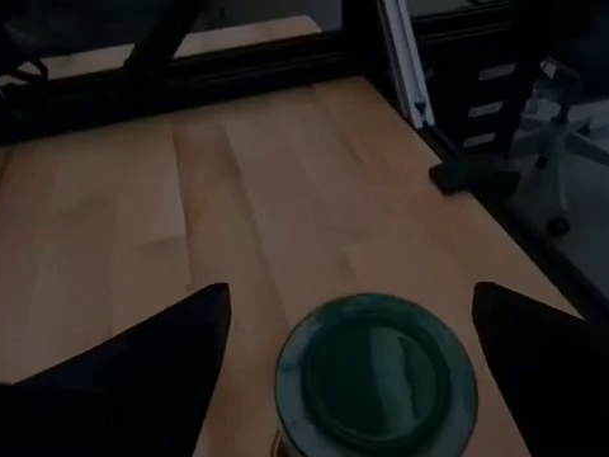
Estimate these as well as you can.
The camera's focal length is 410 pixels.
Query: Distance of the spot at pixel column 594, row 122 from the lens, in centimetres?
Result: ~185.9 cm
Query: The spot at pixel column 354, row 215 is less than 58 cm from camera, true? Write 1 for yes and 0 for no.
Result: 1
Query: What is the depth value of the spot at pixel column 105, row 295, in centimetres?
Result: ~25.1 cm
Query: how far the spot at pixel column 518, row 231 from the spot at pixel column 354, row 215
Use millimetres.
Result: ~107 mm
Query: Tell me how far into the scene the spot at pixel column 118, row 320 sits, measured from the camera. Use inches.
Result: ~9.4 in
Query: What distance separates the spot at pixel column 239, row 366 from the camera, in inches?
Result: ~8.3 in
